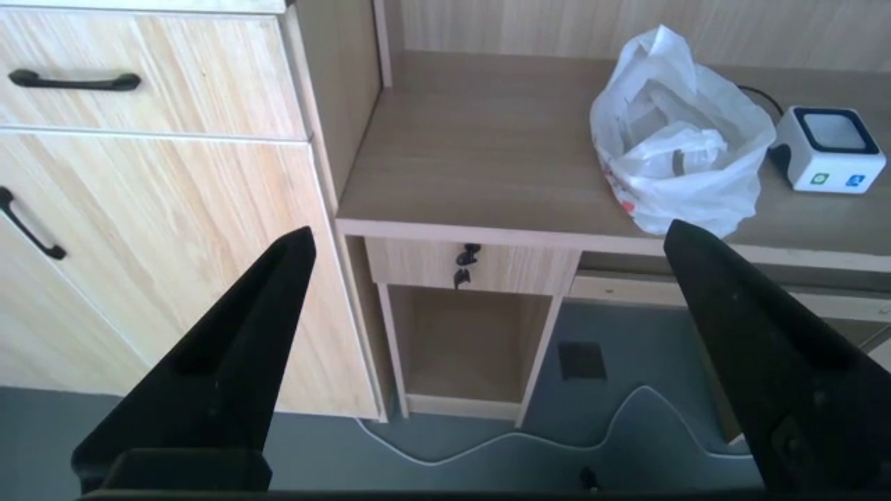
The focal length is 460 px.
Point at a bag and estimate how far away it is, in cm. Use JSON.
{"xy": [684, 132], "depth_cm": 46.5}
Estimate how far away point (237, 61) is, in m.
0.403
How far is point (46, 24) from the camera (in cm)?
39.1
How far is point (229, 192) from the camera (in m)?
0.515
